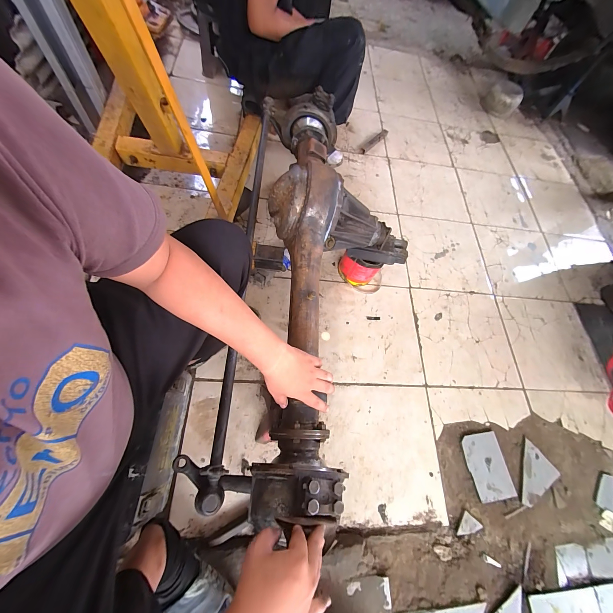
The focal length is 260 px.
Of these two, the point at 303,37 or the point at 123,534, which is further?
the point at 303,37

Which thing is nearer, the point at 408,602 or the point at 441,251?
the point at 408,602

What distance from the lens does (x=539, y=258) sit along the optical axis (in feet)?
3.910

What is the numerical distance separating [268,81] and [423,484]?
1.507 metres

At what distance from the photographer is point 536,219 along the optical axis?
1.285m

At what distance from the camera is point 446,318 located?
102.5cm

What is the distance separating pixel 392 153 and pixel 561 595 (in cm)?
171.1

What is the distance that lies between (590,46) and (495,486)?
1.944 metres

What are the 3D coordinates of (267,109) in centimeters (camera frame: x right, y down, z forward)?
(-12.6, -63.5, 84.2)

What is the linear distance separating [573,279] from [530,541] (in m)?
1.024

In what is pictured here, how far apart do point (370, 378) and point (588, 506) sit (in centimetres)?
75.7

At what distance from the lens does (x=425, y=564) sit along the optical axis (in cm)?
71.3

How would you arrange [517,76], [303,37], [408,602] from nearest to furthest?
[408,602]
[303,37]
[517,76]

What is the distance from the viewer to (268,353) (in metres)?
0.423

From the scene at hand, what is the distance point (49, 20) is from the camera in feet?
2.344

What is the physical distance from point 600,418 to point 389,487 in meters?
0.787

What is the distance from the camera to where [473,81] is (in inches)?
61.50

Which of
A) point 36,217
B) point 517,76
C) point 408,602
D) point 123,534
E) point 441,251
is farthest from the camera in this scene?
point 517,76

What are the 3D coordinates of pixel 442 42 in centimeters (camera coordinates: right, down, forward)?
(87.7, -169.6, 167.1)

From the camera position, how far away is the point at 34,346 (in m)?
0.190

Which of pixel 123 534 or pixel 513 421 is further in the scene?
pixel 513 421

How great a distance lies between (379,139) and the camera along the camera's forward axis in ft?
4.446

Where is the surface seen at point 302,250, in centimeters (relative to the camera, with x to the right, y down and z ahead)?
(-0.8, -14.4, 67.4)
